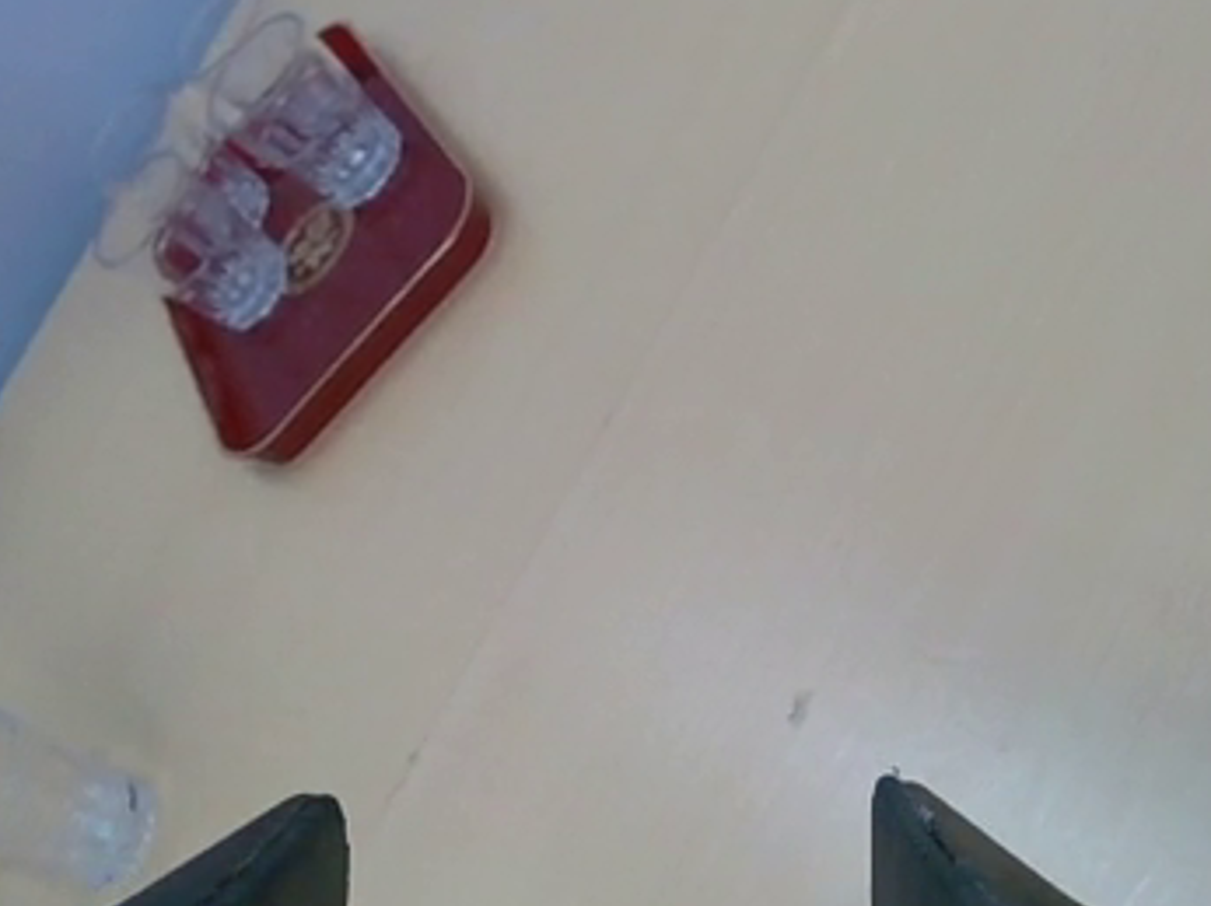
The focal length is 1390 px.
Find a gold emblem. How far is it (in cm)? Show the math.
Pixel: (316, 243)
Endpoints: (288, 273), (347, 213)
Size in the image = sqrt((347 - 288)^2 + (273 - 213)^2) = 84 px
Physical size ≈ 4.2 cm
Depth = focal length * physical size / size in the image = 1390 * 4.2 / 84 = 69.5 cm
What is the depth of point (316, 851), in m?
0.13
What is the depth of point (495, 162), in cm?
62.0
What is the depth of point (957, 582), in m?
0.40
